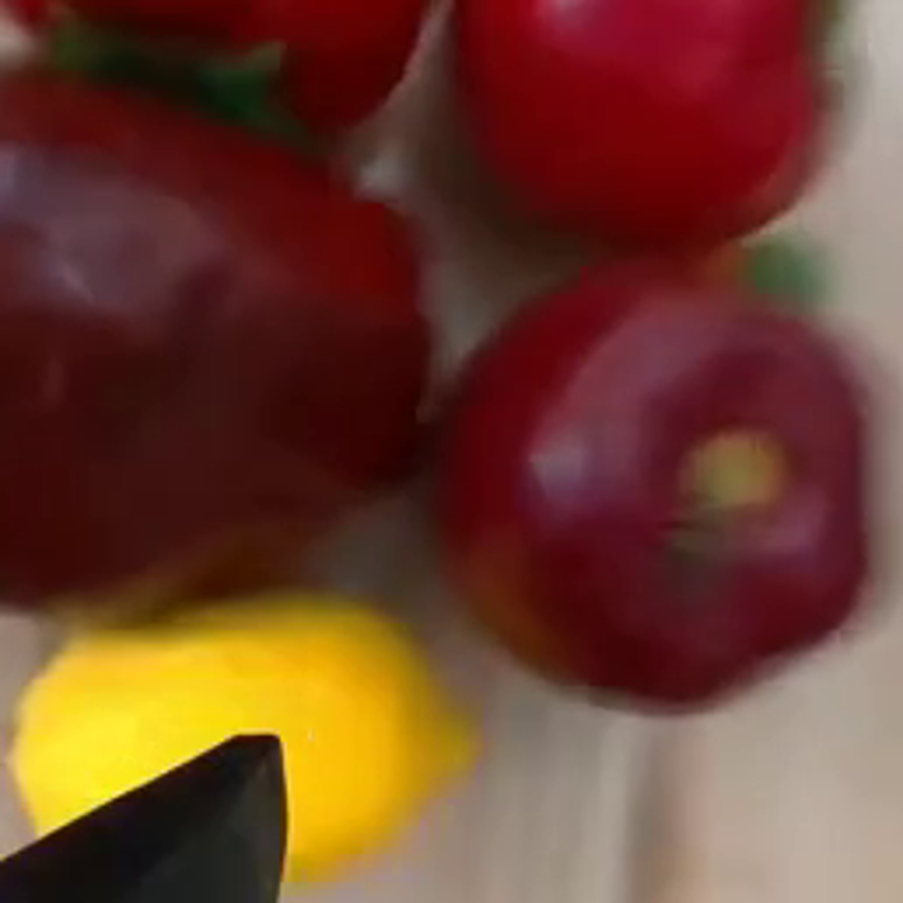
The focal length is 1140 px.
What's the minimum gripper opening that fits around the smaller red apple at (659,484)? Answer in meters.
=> 0.061 meters
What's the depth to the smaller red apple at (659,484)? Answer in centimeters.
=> 14.9 centimeters
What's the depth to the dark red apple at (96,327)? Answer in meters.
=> 0.132 meters
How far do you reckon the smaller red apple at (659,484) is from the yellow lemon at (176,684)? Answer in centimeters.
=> 7.2 centimeters
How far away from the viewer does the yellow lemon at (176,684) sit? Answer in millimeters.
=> 158 millimeters
